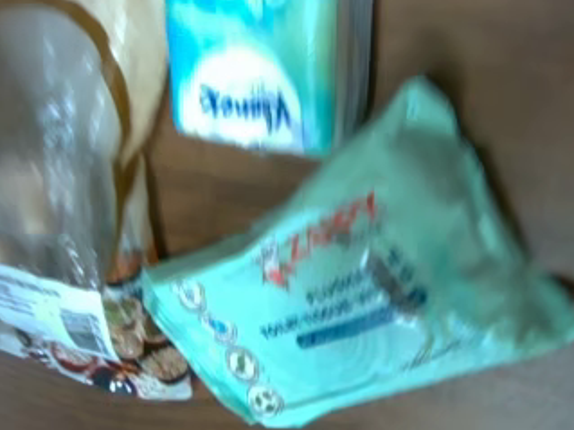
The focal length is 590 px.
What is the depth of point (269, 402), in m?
0.203
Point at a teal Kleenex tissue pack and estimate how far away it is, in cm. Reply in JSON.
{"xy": [269, 2], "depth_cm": 13.7}
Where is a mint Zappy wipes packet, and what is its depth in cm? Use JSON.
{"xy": [376, 295], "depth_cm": 15.9}
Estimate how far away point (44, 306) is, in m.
0.218
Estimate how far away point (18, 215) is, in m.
0.205
